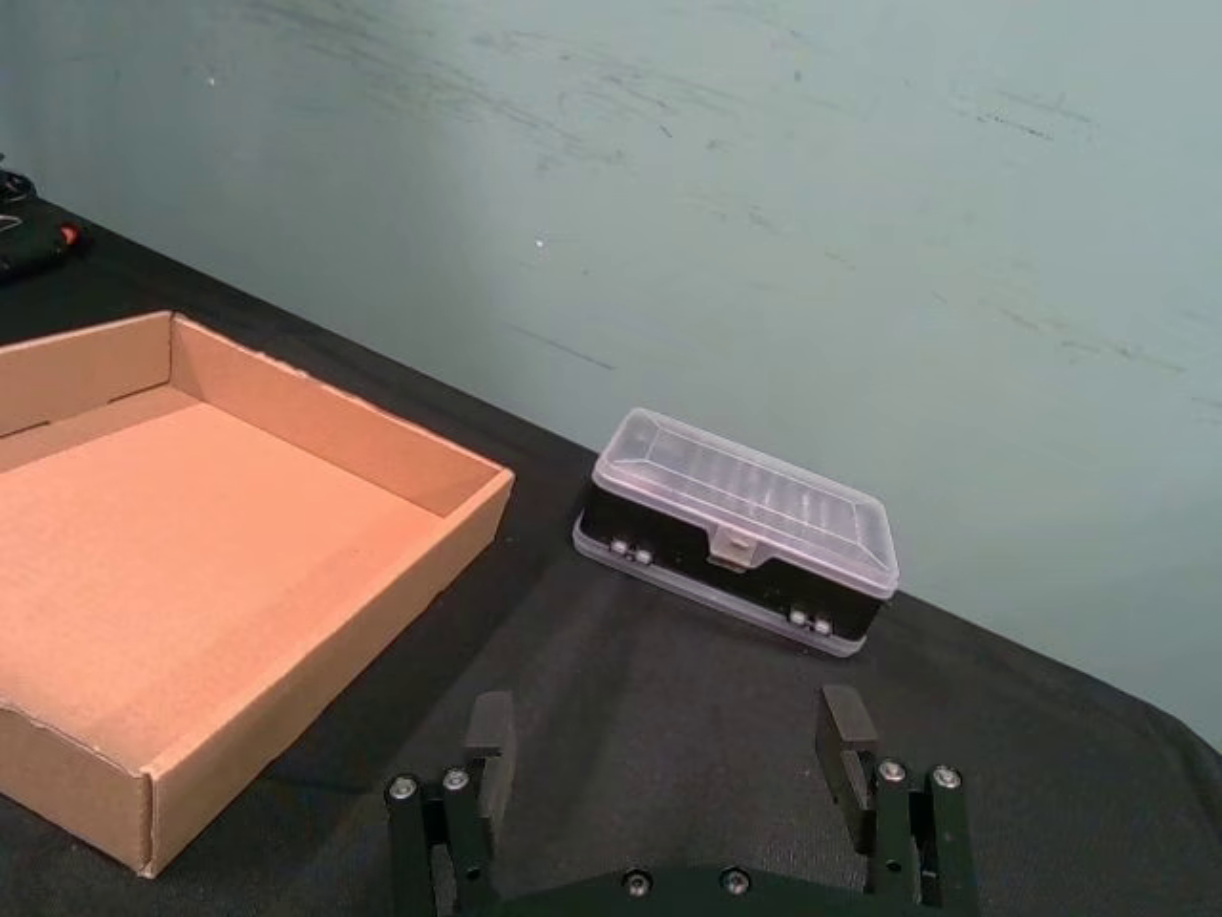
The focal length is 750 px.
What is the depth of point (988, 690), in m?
0.392
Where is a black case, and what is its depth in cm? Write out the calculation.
Pixel: (736, 526)
Endpoints: (591, 472), (894, 593)
Apparent span = sqrt((894 - 591)^2 + (593 - 472)^2) = 326 px
Actual span: about 15.4 cm
Distance = focal length * actual span / apparent span = 750 * 15.4 / 326 = 35.4 cm
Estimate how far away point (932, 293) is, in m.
0.623
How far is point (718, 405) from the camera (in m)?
0.725
